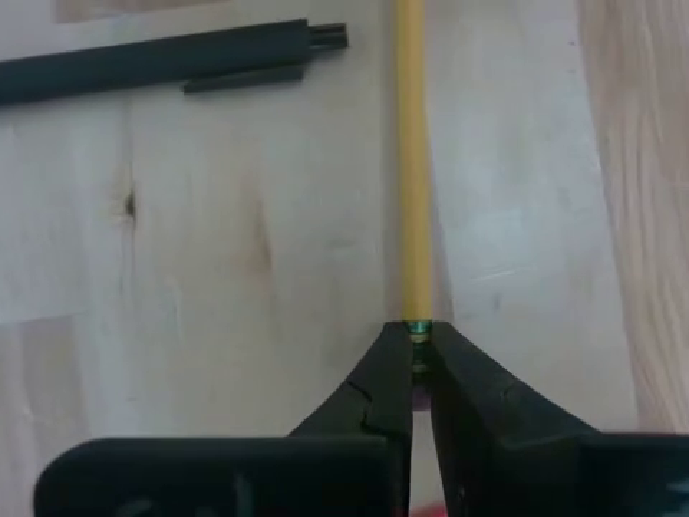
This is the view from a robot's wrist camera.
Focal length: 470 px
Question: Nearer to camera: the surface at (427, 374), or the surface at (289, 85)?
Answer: The surface at (427, 374)

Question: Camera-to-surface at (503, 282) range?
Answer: 117 millimeters

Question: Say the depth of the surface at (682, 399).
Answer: 115 millimeters

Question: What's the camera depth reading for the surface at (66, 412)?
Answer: 120 millimeters

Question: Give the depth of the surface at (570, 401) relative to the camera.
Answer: 116 millimeters

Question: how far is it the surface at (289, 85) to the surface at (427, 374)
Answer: 79 millimeters

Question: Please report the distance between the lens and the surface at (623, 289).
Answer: 116 millimeters

